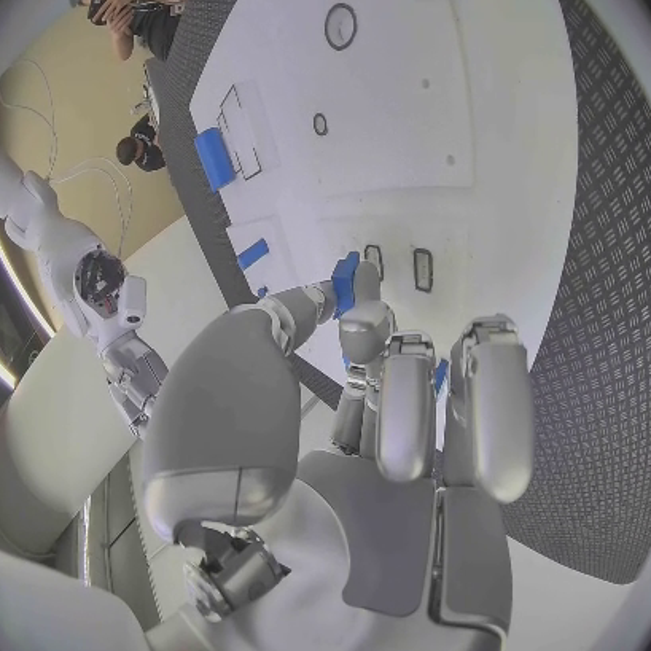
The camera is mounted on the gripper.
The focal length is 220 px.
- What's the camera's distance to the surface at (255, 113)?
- The camera is 14.2 cm from the surface at (255, 113).
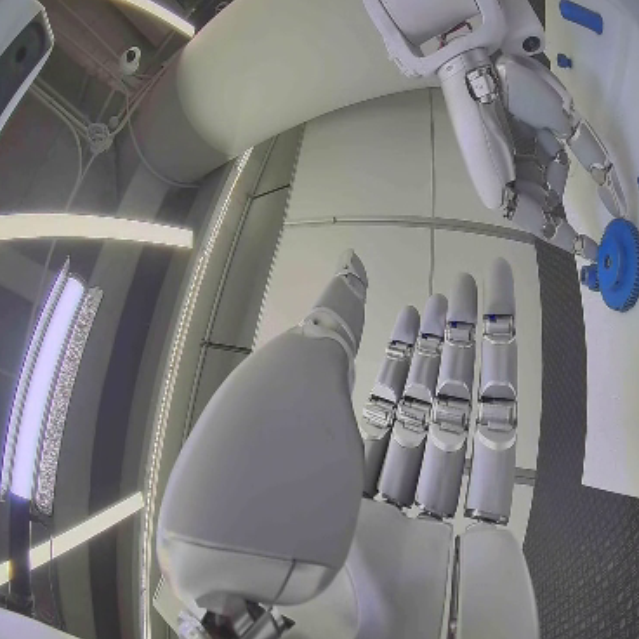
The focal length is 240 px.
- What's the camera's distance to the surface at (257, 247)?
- The camera is 184.2 cm from the surface at (257, 247).
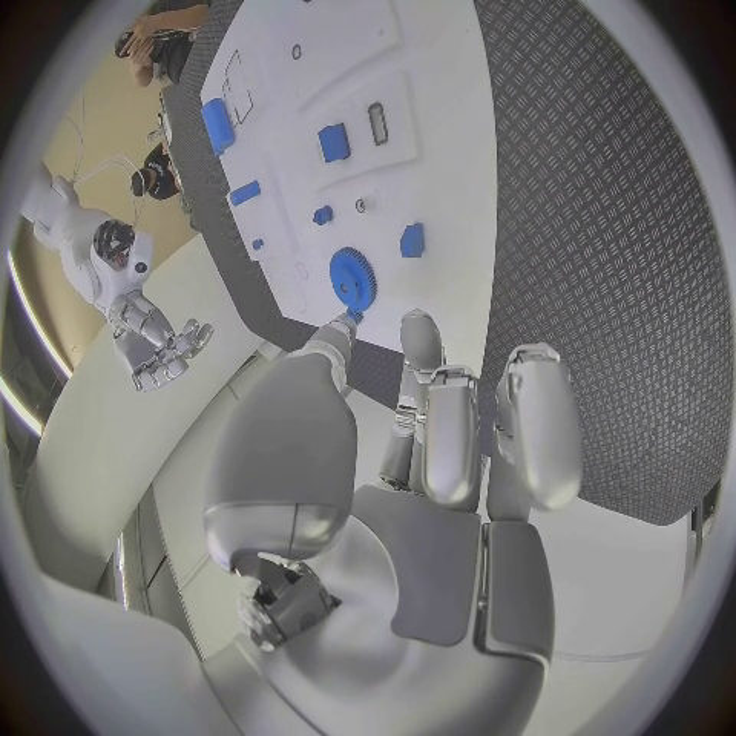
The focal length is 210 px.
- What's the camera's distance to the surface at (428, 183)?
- The camera is 12.1 cm from the surface at (428, 183).
